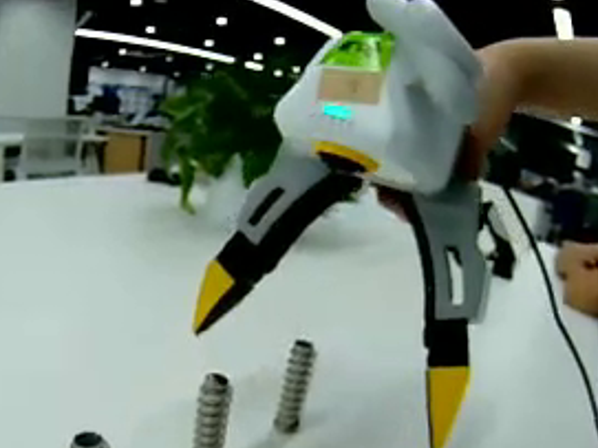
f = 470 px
Prompt: Determine the distance from the spot at pixel (x=369, y=352) to the springs at (x=212, y=427). Give it in centimeters. No need to be exact. Just the number.
Response: 23

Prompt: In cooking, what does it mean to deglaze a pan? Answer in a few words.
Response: Loosening browned bits with liquid

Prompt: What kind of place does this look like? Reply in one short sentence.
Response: It looks like an open office with bright ceiling lights.

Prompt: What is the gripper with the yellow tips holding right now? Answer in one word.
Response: Nothing

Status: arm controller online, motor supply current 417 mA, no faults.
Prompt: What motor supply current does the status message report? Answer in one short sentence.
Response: The motor supply current is 417 mA.

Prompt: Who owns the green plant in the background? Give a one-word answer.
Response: Unknown

